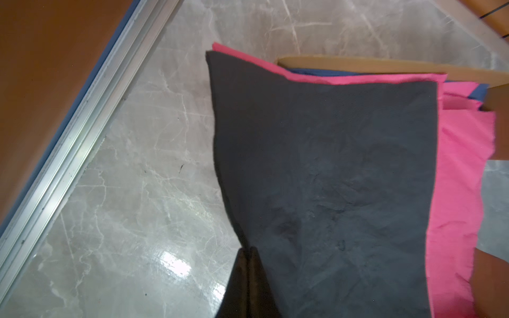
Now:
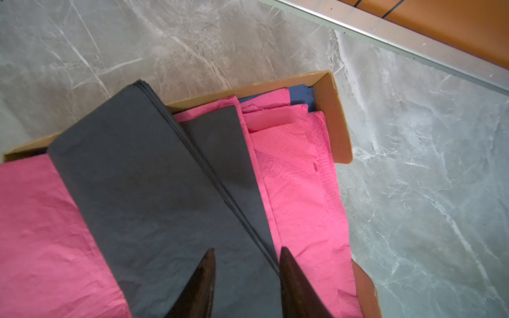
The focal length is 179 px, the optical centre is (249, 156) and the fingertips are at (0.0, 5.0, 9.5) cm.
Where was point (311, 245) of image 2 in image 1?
[452, 222]
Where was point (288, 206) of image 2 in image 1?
[446, 182]
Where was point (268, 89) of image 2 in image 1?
[461, 79]
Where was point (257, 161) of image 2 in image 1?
[440, 135]
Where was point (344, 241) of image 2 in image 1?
[475, 229]
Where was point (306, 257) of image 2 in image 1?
[444, 231]
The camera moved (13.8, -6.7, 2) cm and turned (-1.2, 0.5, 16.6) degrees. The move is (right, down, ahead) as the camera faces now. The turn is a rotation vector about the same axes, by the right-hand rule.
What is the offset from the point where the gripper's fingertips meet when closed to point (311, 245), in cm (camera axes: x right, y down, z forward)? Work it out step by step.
In image 1: (452, 222)
Lens distortion: small
Corrected for the turn = (452, 222) rotated by (1.2, -0.5, -16.6) degrees = (457, 158)
Shift in x = 457 - 311 = 146 px
Pixels from centre = 457 - 249 = 208 px
Depth = (focal length * move right - pixels from centre * move ahead) / shift = (179 * 13.8 - 208 * 2) / 146 = (2470.2 - 416) / 146 = 2054.2 / 146 = 14.1 cm
Right of the camera ~ 4.9 cm
Down from the camera ~ 6.6 cm
Offset = (right, down, depth) - fingertips = (4.9, 6.6, 14.1) - (0.0, 5.0, 9.5) = (4.9, 1.6, 4.6) cm
Would the fingertips close on that exact spot? no
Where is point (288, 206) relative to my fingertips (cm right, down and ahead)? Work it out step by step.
In image 1: (446, 182)
Lens distortion: small
Corrected for the turn = (446, 182) rotated by (1.2, -0.5, -16.6) degrees = (441, 121)
Shift in x = 441 - 288 = 153 px
Pixels from centre = 441 - 249 = 192 px
Depth = (focal length * move right - pixels from centre * move ahead) / shift = (179 * 13.8 - 192 * 2) / 153 = (2470.2 - 384) / 153 = 2086.2 / 153 = 13.6 cm
Right of the camera ~ 3.1 cm
Down from the camera ~ 3.6 cm
Offset = (right, down, depth) - fingertips = (3.1, 3.6, 13.6) - (0.0, 5.0, 9.5) = (3.1, -1.4, 4.1) cm
Would the fingertips close on that exact spot? no
